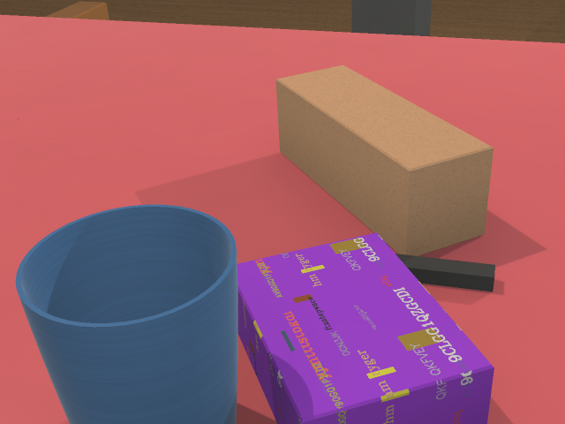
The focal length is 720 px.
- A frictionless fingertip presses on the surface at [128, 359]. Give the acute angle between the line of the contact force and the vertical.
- 86°
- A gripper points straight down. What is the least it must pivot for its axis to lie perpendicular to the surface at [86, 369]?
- 86°
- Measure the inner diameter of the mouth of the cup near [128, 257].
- 63 mm
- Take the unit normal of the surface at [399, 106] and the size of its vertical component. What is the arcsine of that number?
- 90°
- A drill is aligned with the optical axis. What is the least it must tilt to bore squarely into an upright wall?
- 30°
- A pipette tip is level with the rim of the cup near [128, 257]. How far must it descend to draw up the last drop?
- 73 mm
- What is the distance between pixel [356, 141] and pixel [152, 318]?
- 191 mm
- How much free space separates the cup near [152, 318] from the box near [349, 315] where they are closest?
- 11 mm
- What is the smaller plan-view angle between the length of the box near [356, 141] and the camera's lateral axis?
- 65°
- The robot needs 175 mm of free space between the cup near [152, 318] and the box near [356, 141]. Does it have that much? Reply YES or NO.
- NO
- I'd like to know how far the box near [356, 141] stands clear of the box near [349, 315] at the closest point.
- 26 mm
